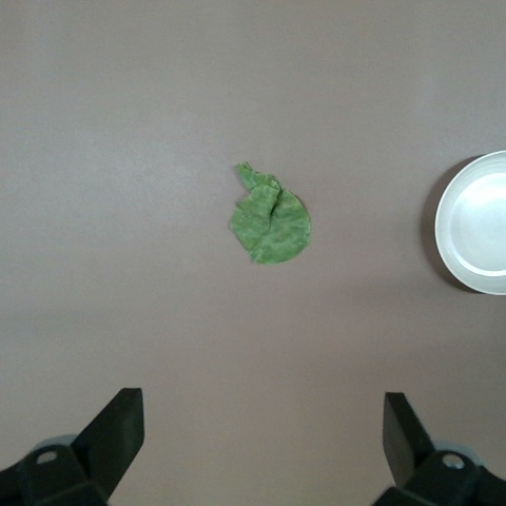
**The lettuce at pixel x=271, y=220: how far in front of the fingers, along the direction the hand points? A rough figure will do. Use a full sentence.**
In the gripper's forward direction, the gap from the tips to the lettuce at pixel x=271, y=220 measures 0.42 meters.

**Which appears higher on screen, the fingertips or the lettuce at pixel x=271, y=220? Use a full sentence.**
The lettuce at pixel x=271, y=220 is higher in the camera image.

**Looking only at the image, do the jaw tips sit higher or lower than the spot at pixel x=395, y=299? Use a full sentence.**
In the image, the jaw tips appear lower than the spot at pixel x=395, y=299.

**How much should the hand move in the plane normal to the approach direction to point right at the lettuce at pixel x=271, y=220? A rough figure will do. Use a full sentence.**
The in-plane displacement from the gripper axis to the lettuce at pixel x=271, y=220 amounts to 0.02 meters to the left and 0.08 meters up.

